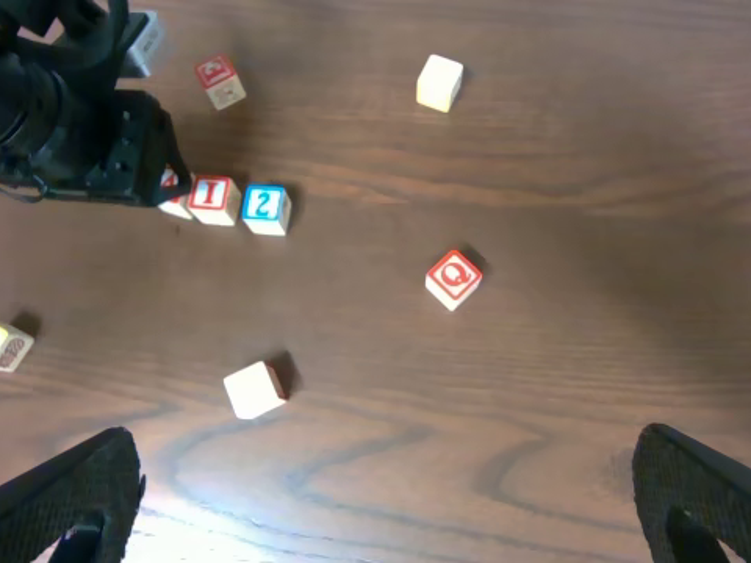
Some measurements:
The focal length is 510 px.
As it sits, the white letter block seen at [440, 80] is 33 mm tall.
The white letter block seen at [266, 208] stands 31 mm high.
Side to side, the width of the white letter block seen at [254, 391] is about 36 mm.
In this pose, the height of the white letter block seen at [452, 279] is 31 mm.
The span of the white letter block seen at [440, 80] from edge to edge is 34 mm.
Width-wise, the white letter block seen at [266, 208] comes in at 37 mm.
